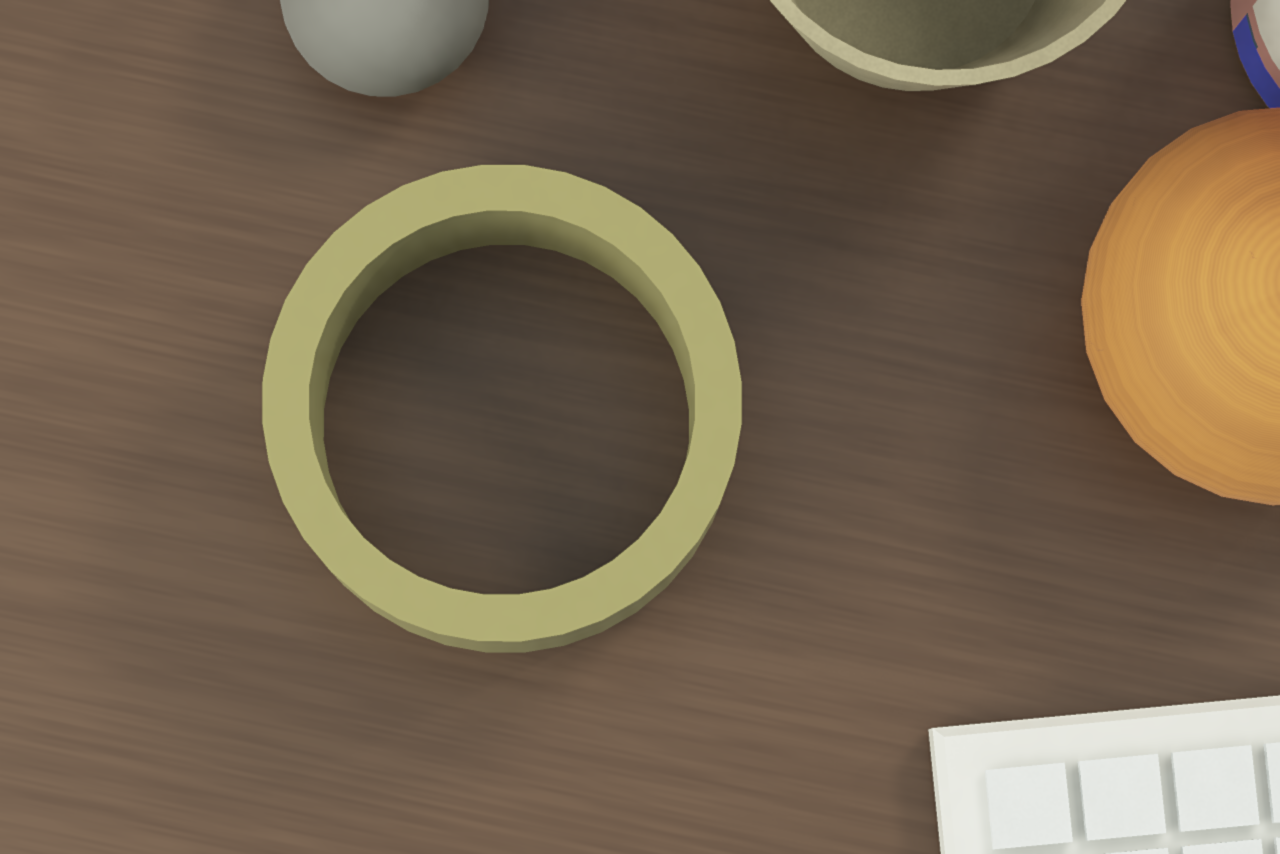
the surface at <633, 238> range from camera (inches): 33.2
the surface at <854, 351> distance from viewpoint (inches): 35.0
